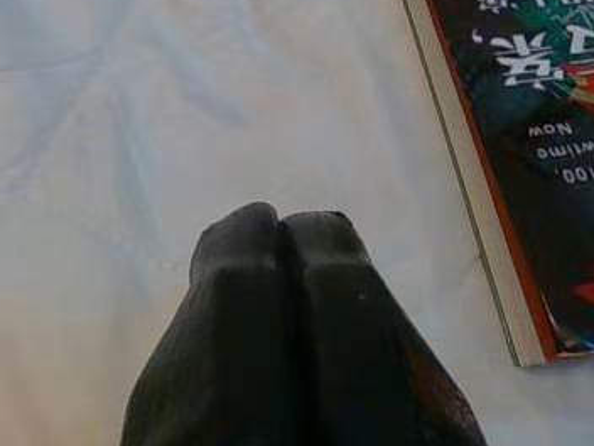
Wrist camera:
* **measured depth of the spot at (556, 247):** 160 mm.
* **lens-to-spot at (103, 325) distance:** 153 mm.
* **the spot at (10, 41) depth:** 180 mm.
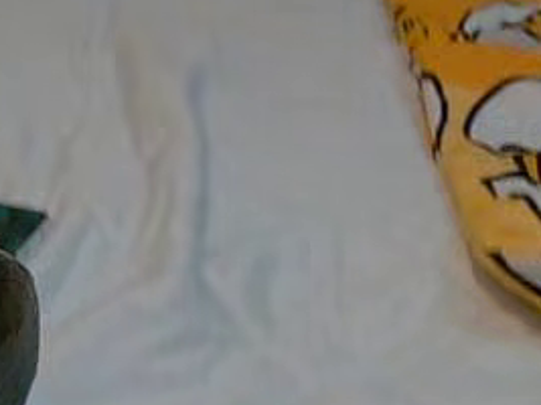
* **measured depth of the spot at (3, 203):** 423 mm.
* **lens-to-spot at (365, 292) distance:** 400 mm.
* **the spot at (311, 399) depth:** 334 mm.
